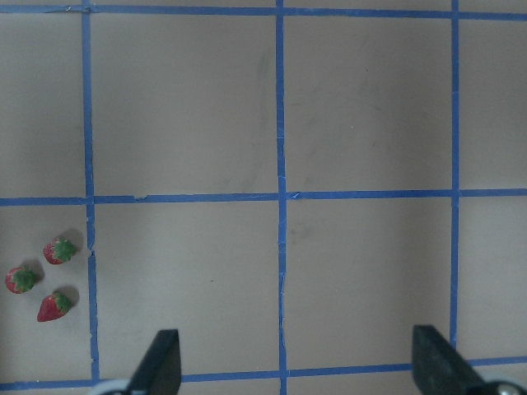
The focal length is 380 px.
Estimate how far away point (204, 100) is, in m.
0.488
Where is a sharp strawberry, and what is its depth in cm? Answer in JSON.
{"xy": [20, 279], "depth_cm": 45.3}
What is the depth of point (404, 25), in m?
0.505
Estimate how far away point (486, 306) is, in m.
0.532
